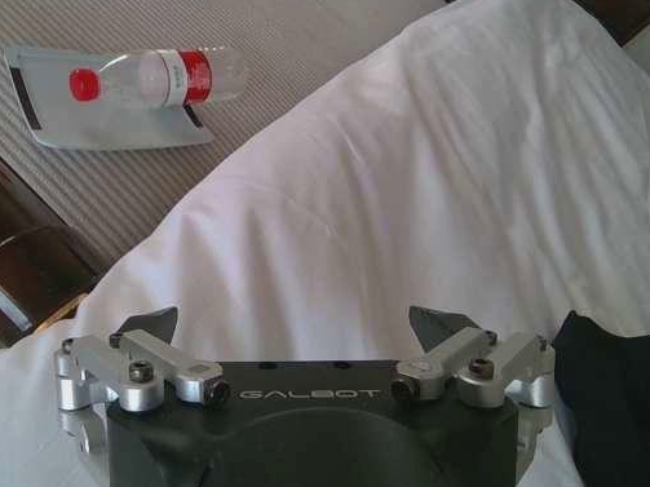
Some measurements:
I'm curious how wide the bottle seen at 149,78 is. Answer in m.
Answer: Best guess: 0.060m.
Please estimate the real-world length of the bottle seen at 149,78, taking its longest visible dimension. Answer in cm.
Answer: Around 21.0cm long.
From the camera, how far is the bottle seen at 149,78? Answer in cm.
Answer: I'd estimate 54.6cm.
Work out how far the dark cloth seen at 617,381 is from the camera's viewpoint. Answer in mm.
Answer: Estimated at 349mm.
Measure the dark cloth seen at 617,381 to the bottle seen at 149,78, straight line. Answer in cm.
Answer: That's roughly 49.0cm.
